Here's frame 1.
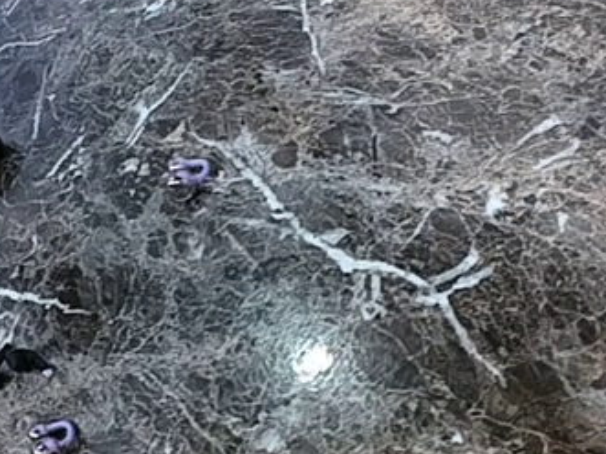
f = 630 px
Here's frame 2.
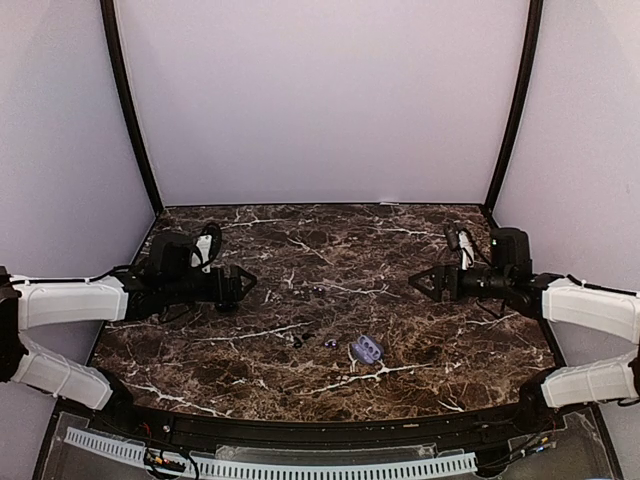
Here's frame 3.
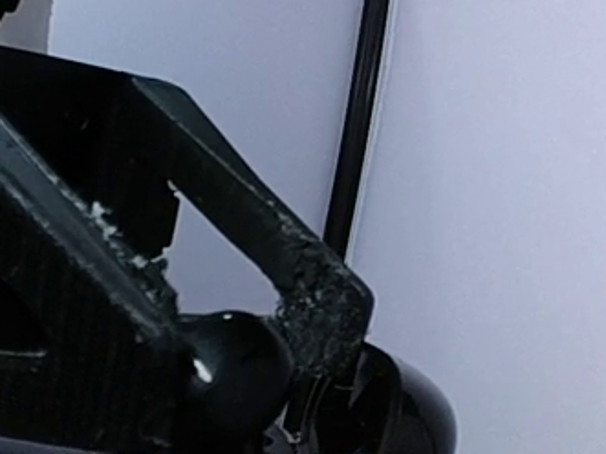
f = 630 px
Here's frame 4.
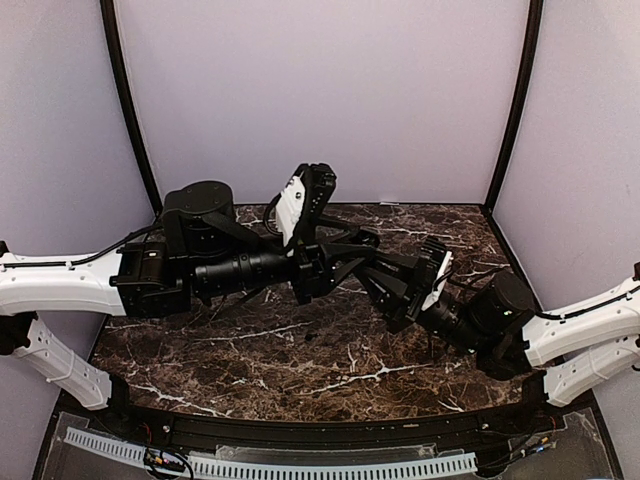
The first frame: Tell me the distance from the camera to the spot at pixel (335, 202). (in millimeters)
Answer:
Close to 297 millimetres.
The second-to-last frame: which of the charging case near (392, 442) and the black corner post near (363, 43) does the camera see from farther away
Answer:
The black corner post.
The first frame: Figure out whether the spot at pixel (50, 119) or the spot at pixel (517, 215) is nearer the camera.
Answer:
The spot at pixel (517, 215), it seems.
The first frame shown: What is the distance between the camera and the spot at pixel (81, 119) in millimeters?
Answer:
I'd estimate 428 millimetres.
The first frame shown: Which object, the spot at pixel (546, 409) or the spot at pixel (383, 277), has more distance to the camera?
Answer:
Farther: the spot at pixel (383, 277)
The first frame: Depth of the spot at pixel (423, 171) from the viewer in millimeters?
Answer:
Looks like 285 millimetres.
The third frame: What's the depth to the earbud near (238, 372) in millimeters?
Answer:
Close to 66 millimetres.
